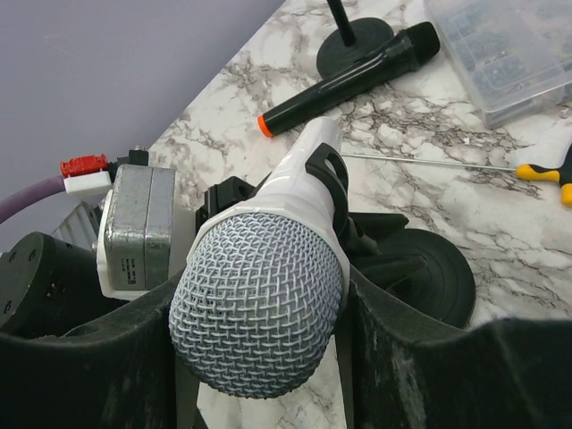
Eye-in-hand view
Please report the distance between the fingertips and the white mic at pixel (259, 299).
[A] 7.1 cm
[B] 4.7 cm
A
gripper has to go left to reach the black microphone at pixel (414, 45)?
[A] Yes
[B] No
B
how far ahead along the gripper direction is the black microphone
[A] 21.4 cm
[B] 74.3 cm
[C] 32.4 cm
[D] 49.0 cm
C
